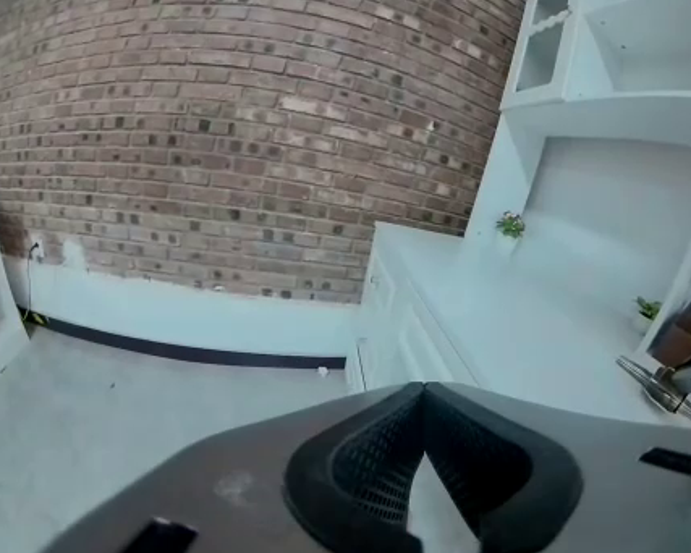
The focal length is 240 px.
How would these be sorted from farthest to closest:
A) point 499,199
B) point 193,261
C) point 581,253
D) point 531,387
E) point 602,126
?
1. point 193,261
2. point 499,199
3. point 581,253
4. point 602,126
5. point 531,387

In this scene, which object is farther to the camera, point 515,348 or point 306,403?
point 306,403

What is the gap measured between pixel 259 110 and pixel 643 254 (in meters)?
1.271

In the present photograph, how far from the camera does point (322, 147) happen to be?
0.800 metres

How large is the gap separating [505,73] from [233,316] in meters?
1.507

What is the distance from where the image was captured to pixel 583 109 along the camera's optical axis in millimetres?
353

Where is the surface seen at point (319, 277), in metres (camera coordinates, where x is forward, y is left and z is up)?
(1.016, 0.105, -0.004)

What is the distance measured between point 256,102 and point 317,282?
2.264 ft

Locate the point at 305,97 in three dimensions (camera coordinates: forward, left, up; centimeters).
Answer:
(72.4, 16.5, 58.4)

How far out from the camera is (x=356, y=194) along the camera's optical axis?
879 millimetres

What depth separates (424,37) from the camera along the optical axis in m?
0.621

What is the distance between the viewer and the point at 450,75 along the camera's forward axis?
0.681m

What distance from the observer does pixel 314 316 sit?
3.530 ft

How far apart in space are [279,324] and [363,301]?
0.403 metres

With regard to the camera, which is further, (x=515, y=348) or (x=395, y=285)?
(x=395, y=285)

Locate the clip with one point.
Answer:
(656, 387)

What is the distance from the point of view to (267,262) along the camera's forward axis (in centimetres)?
97.4

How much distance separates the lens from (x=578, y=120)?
1.364 feet
